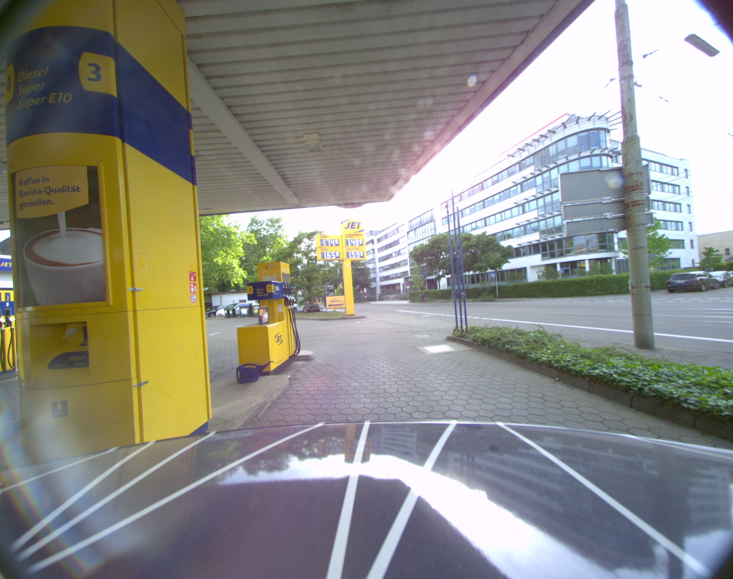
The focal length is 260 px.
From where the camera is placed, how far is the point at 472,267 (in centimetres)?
3071

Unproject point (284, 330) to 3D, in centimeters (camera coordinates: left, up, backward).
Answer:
(182, -82, -563)

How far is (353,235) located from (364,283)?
144 ft

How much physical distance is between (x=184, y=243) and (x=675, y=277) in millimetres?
32914

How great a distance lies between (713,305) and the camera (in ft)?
44.1

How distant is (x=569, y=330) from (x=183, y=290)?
1246cm

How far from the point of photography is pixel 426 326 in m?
13.5

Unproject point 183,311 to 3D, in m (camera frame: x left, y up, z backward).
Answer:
(1.82, -0.19, -2.53)

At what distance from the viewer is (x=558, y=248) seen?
110 ft

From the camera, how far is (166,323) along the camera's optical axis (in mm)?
2319

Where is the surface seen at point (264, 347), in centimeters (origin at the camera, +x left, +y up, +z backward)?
(183, -97, -456)

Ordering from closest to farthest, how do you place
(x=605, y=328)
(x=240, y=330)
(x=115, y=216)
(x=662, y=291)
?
(x=115, y=216)
(x=605, y=328)
(x=240, y=330)
(x=662, y=291)

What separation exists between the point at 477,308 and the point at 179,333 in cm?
2247

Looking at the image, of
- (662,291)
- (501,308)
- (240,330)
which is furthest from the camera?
(662,291)

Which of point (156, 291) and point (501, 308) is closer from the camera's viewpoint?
point (156, 291)

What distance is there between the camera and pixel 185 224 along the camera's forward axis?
8.58ft

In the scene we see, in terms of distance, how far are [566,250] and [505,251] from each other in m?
9.18

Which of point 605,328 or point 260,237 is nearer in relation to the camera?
point 605,328

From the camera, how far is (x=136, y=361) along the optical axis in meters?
2.00

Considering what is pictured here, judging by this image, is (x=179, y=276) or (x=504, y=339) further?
(x=504, y=339)

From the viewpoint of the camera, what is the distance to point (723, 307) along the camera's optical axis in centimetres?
1265

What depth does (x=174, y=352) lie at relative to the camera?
2390 millimetres

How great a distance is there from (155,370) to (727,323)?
1579 centimetres
